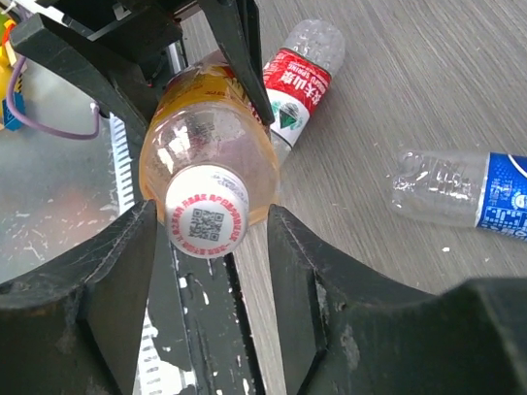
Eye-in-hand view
> After giving the photo a quarter turn to the right, is the gripper below or above the red label near (x=296, y=77)?
above
> Suppose the white cap near (x=208, y=198) and the red label near (x=296, y=77) were aligned directly in front of the lens, one behind the other. Which would hide the other, the red label near (x=296, y=77) or the white cap near (x=208, y=198)?
the white cap
> Were the wrist camera rolled upside down about its lens axis, would the red label near (x=296, y=77) show up to the left or right of the white cap near (x=208, y=198)?
left
> Sliding a ruler held flat across the picture from its top edge downward, which of the red label near (x=296, y=77) or the white cap near (x=208, y=198) does the ruler reach first?
the red label
> Using a camera frame where z increases straight out from the lens, is the z value of the red label near (x=296, y=77) smaller than that of the white cap near (x=208, y=198)?
no
